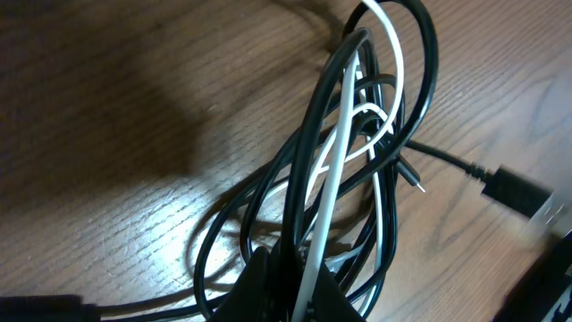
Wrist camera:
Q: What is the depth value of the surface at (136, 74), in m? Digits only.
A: 0.107
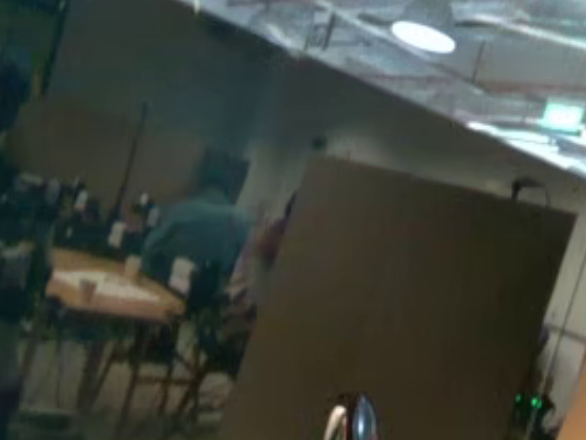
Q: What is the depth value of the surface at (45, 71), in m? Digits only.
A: 0.607
